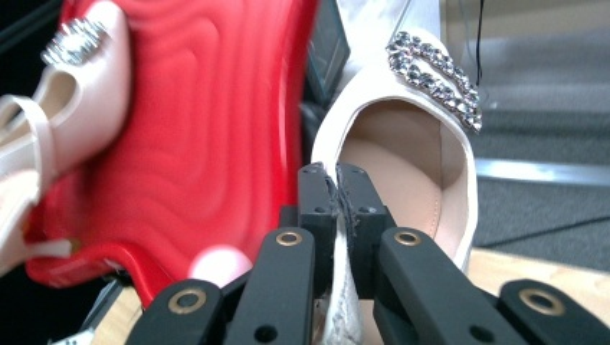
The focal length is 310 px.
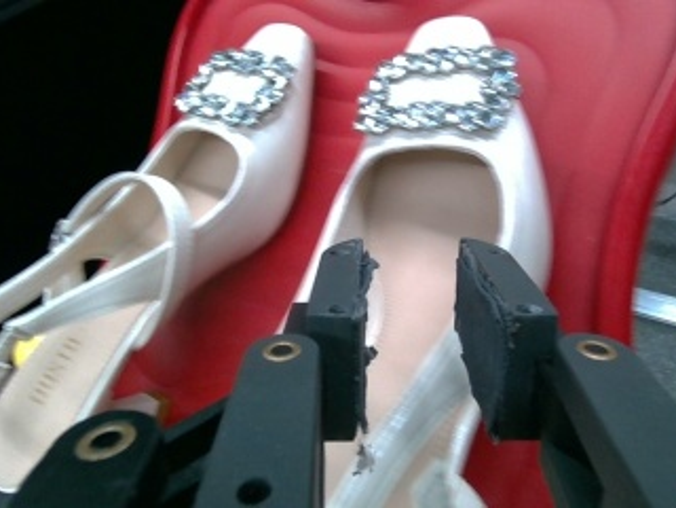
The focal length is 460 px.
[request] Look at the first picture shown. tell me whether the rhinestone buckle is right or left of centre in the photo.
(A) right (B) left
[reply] B
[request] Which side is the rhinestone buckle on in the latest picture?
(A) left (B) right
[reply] B
